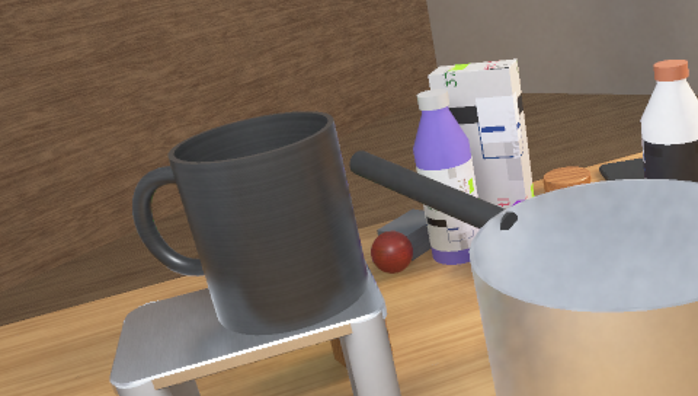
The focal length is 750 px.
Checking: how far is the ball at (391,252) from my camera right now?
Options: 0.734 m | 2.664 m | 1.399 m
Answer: 0.734 m
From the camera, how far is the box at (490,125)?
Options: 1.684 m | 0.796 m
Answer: 0.796 m
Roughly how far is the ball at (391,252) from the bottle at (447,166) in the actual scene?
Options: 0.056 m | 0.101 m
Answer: 0.101 m
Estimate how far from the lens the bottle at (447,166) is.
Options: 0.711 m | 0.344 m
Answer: 0.711 m
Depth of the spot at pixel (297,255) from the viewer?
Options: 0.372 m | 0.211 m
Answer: 0.372 m
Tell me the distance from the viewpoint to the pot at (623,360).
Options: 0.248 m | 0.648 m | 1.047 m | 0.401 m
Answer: 0.401 m
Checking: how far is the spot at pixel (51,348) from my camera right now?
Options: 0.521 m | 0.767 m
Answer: 0.767 m
